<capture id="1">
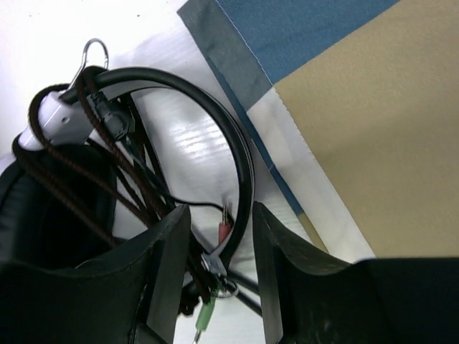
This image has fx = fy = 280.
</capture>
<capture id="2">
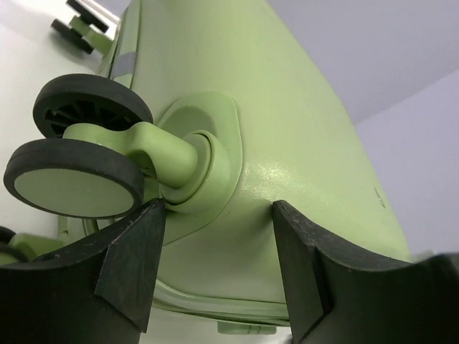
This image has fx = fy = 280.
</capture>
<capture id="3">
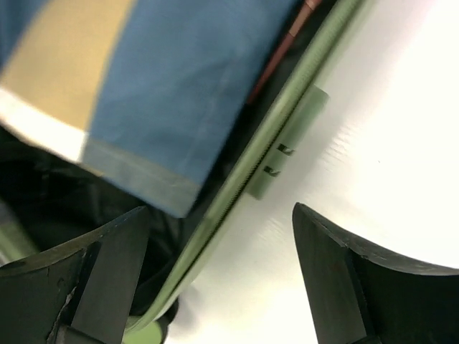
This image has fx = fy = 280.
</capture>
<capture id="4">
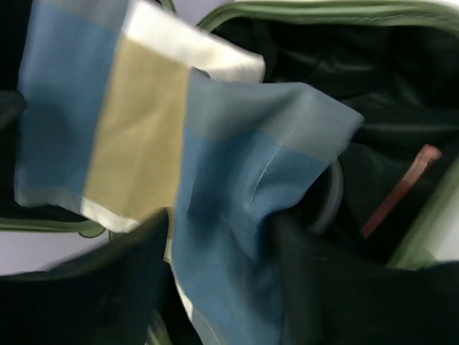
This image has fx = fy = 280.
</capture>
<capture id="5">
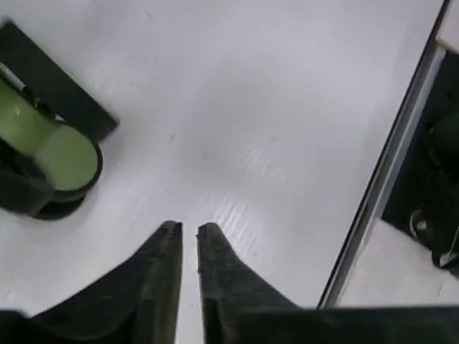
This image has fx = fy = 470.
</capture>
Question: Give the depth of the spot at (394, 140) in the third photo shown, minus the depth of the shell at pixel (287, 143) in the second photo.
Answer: 60 mm.

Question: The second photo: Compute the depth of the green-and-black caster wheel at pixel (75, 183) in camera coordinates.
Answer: About 117 mm.

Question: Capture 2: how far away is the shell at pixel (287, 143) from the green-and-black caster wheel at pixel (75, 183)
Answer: About 125 mm.

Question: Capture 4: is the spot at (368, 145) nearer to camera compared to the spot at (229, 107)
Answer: No.

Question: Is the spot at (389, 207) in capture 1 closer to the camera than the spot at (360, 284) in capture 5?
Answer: Yes.

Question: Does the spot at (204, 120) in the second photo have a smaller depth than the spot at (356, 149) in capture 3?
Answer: Yes.

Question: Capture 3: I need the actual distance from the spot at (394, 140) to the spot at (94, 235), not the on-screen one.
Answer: About 244 mm.

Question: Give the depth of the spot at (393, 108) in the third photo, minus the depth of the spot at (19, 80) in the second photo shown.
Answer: -67 mm.

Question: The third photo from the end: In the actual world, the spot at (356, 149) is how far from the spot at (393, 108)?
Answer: About 46 mm.

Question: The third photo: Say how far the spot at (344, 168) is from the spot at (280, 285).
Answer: About 134 mm.

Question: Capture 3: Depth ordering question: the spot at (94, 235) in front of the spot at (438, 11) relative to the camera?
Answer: Yes.

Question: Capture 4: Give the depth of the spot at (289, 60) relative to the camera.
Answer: About 404 mm.

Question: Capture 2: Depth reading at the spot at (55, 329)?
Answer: About 62 mm.

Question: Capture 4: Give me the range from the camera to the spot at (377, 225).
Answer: About 301 mm.

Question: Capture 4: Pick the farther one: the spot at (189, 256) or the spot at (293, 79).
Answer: The spot at (293, 79).

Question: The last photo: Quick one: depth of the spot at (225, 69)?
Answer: About 401 mm.

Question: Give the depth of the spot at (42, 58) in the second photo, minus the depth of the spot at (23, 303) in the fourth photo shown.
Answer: 310 mm.

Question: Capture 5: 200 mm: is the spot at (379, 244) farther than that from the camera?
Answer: Yes.

